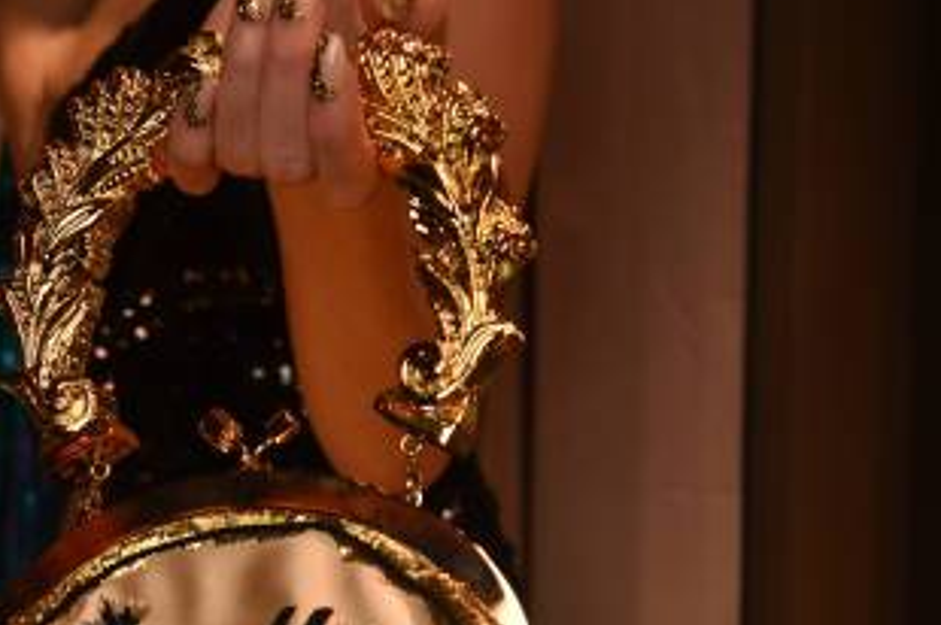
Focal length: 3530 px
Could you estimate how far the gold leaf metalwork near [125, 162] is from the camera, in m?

1.25

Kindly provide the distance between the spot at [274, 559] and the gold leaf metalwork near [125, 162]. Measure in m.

0.17

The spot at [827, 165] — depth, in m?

1.58

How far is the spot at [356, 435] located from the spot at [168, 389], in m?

0.13

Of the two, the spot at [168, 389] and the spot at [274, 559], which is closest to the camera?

spot at [274, 559]

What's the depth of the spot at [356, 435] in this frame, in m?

1.32

